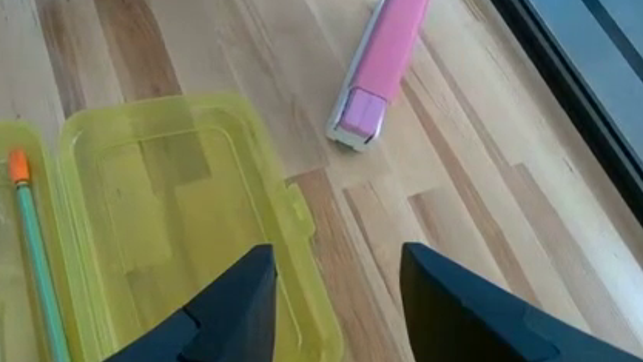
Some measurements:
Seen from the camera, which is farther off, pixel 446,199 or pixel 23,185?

Pixel 446,199 lies farther out.

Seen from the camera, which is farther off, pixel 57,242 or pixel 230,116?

Pixel 230,116 lies farther out.

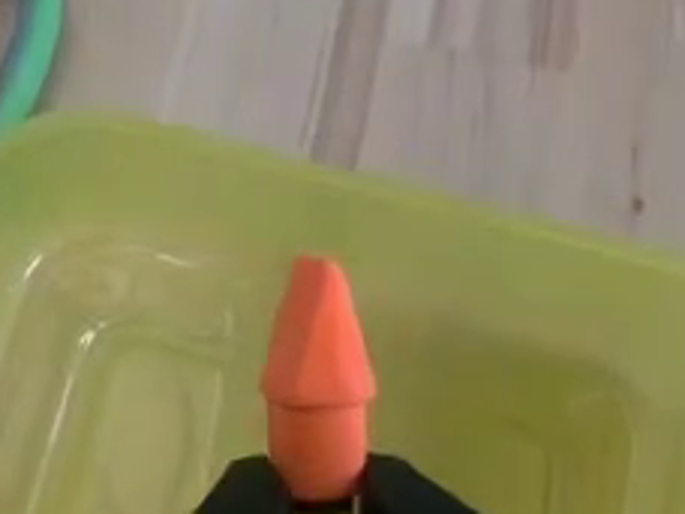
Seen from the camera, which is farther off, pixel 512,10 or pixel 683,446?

Pixel 512,10 lies farther out.

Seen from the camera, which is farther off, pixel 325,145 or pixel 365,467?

Pixel 325,145 lies farther out.

